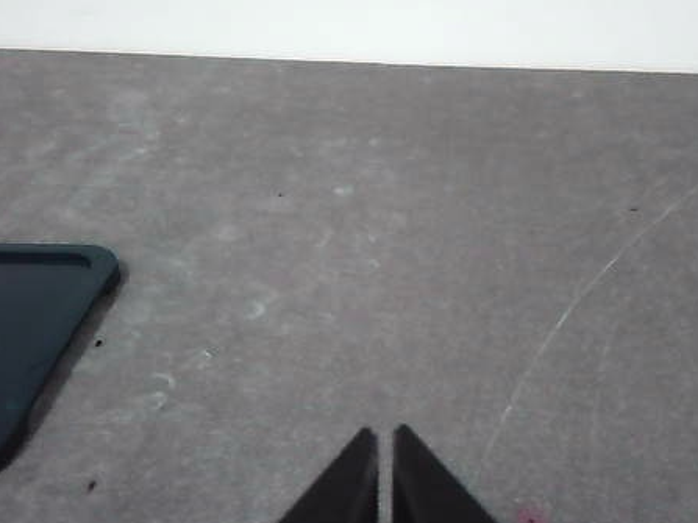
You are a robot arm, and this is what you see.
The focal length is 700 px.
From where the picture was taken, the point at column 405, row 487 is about 9.7 cm away.
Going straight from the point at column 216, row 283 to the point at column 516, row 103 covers 33.9 cm.
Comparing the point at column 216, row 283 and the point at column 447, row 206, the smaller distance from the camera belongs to the point at column 216, row 283.
